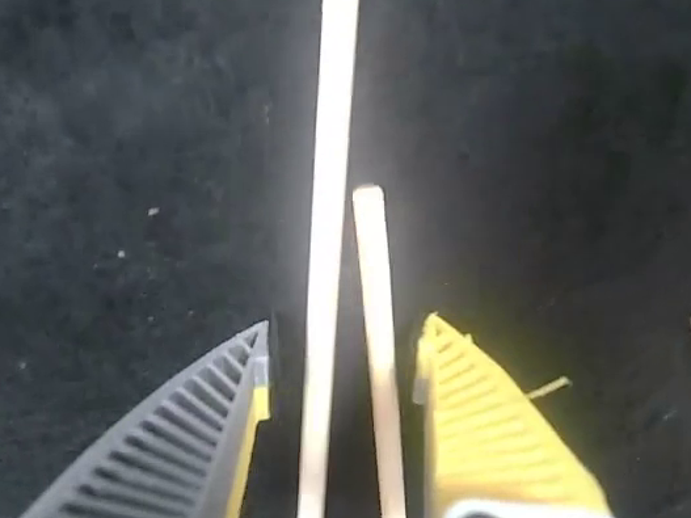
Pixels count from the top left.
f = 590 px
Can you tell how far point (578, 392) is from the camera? 15.4 cm.
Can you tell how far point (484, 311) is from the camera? 14.6 cm.
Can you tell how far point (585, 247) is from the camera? 14.4 cm.
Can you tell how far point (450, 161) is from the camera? 13.7 cm.
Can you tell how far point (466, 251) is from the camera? 14.2 cm.
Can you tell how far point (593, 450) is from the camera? 15.8 cm.
